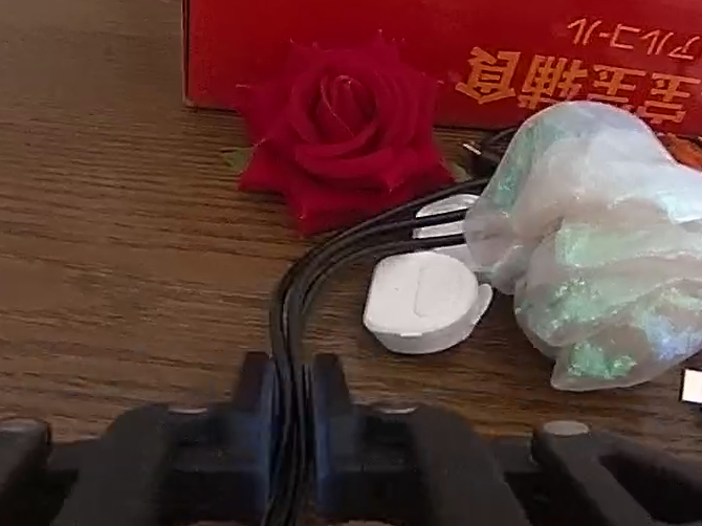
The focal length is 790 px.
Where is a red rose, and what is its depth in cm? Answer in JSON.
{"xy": [347, 132], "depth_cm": 20.8}
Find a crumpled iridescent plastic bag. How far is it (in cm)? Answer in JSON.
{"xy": [614, 253], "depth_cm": 15.8}
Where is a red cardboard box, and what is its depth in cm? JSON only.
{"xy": [562, 59], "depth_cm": 23.4}
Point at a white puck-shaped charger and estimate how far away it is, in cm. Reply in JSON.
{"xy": [420, 305], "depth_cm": 18.3}
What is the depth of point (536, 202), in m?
0.168
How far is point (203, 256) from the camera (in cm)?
20.4
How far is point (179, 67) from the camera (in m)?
0.272
